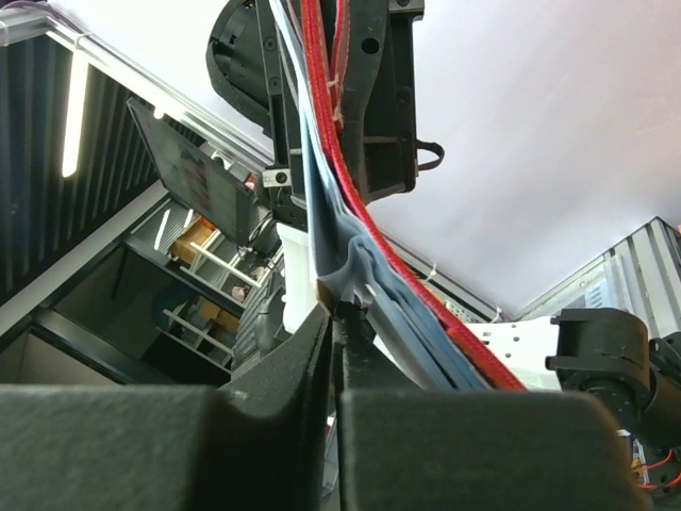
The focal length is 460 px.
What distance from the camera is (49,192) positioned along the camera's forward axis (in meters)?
3.438

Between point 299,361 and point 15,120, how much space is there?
3.449 m

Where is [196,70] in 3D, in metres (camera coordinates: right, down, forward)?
(-0.220, -0.282, 0.701)

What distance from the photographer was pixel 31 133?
2.975 meters

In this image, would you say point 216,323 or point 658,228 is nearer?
point 658,228

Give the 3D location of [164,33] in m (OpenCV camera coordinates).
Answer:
(-0.261, -0.329, 0.680)

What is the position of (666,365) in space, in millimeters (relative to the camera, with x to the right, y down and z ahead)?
(312, 105, 425)

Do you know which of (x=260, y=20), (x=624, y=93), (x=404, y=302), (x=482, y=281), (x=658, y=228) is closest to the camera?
(x=404, y=302)

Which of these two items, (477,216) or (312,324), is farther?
(477,216)

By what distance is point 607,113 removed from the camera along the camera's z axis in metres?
0.554

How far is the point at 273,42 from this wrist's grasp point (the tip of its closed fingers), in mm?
147

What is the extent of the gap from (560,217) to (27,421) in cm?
71.9

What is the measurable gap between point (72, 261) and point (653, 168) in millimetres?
4386

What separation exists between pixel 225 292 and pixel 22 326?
1.620 meters

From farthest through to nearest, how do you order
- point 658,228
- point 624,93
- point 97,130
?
point 97,130 → point 658,228 → point 624,93

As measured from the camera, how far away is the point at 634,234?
634 mm

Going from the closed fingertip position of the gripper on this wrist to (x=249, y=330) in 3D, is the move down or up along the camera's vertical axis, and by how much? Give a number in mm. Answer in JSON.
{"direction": "down", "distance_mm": 110}

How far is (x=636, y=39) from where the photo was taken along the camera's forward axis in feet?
1.632

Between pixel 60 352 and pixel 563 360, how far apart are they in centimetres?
434.4

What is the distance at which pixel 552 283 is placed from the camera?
2.405 ft

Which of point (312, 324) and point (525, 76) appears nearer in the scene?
point (312, 324)

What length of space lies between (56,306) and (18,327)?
0.383 m

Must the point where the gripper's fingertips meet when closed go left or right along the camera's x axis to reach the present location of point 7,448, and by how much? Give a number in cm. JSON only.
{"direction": "left", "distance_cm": 2.1}

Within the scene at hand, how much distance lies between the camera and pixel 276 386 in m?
0.080

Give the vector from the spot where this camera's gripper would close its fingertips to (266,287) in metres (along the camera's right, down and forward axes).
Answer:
(-0.117, 0.034, 0.595)

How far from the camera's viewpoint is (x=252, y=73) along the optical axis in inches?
11.50

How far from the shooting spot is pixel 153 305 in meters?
4.434
